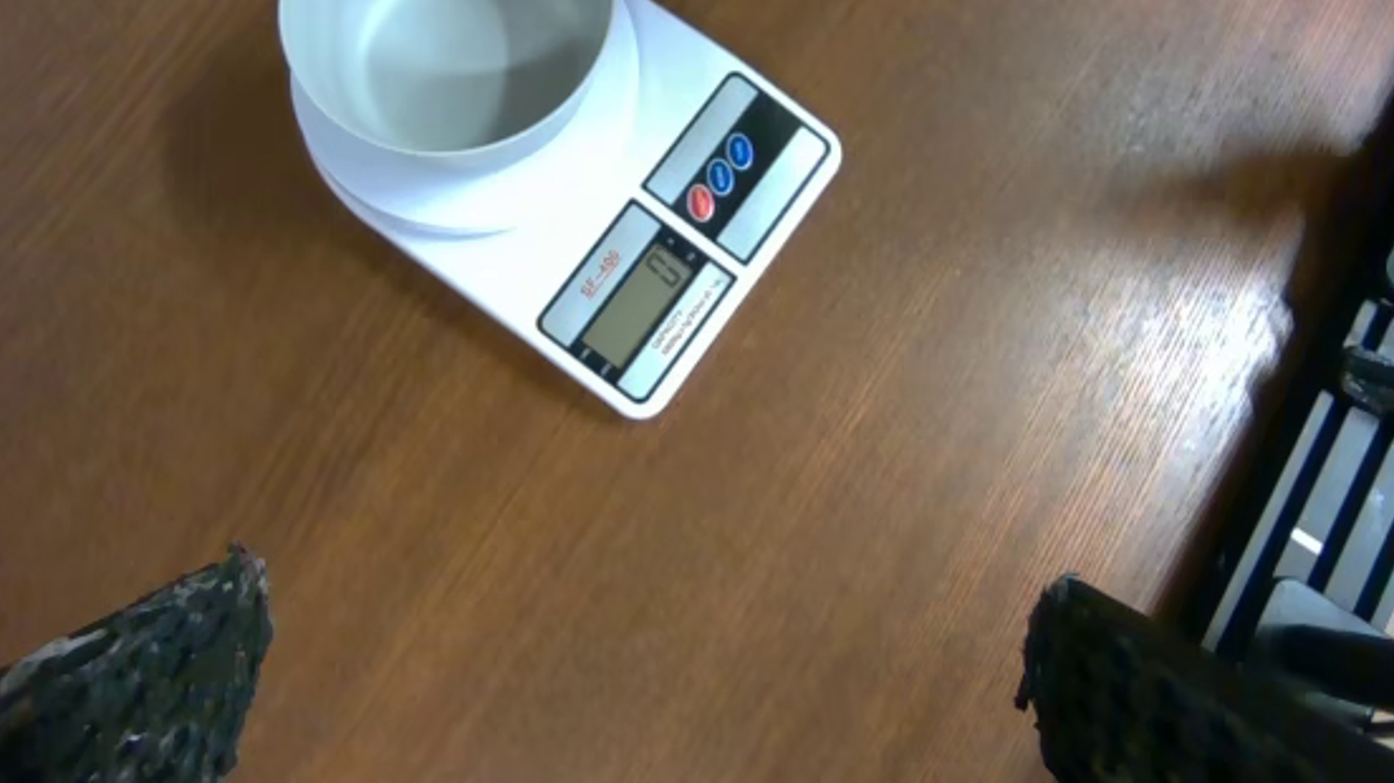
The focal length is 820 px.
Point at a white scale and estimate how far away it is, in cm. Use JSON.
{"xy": [612, 241], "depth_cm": 34.0}
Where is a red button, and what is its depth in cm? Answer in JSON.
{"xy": [700, 200], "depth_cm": 34.7}
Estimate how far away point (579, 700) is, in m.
0.325
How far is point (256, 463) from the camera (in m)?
0.341
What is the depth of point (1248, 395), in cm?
35.6
